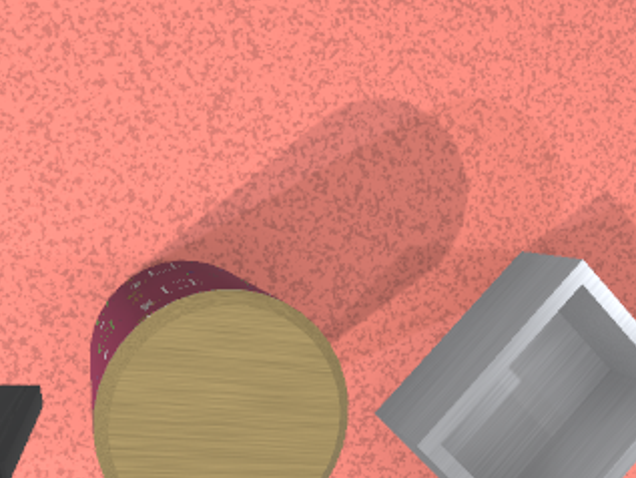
Query: What's the camera's distance to the can at (x=213, y=404)?
A. 131 millimeters
B. 222 millimeters
Result: B. 222 millimeters
Query: Work out how far the tray at (x=538, y=406) is from the camera's viewpoint.
A. 375 millimeters
B. 782 millimeters
Result: A. 375 millimeters
Query: Now find how far the can at (x=213, y=404) is from pixel (x=155, y=434).
A. 18 millimeters
B. 31 millimeters
Result: A. 18 millimeters
Query: Let me know the depth of pixel (x=155, y=434).
A. 218 millimeters
B. 418 millimeters
Result: A. 218 millimeters
Query: What is the distance between the tray at (x=538, y=406) and pixel (x=426, y=229), measured point to point?
A. 64 millimeters
B. 100 millimeters
Result: B. 100 millimeters
Query: Along the viewing direction, how far away is pixel (x=562, y=97)?
A. 373 millimeters
B. 762 millimeters
Result: A. 373 millimeters
